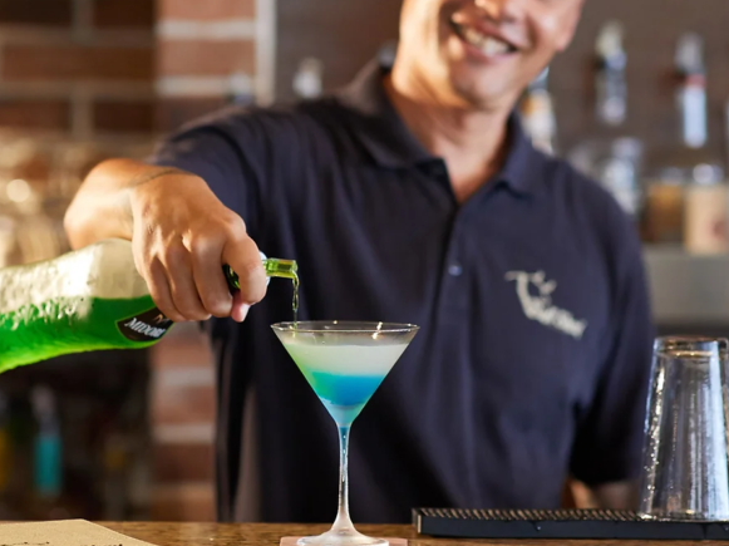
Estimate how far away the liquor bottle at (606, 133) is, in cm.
249.2
